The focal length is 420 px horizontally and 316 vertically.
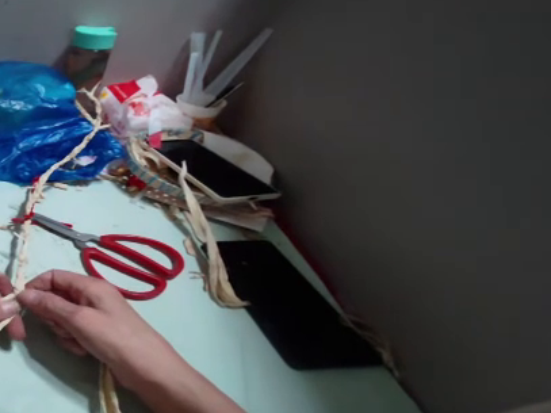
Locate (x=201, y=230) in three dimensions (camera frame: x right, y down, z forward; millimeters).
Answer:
(-60, 33, 475)

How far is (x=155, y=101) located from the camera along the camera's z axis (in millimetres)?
605

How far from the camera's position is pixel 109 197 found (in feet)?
1.632

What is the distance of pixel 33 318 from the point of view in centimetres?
30.4

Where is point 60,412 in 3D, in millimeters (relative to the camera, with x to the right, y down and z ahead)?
(-120, 186, 267)

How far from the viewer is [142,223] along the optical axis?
47.9cm

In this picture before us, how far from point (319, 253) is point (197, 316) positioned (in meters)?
0.182

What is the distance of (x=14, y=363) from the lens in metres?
0.272

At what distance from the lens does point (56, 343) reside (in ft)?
0.983

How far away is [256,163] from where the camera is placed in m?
0.618

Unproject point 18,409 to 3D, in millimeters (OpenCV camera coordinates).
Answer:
(-144, 183, 251)

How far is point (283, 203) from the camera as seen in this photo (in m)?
0.594

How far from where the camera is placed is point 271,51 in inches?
27.51
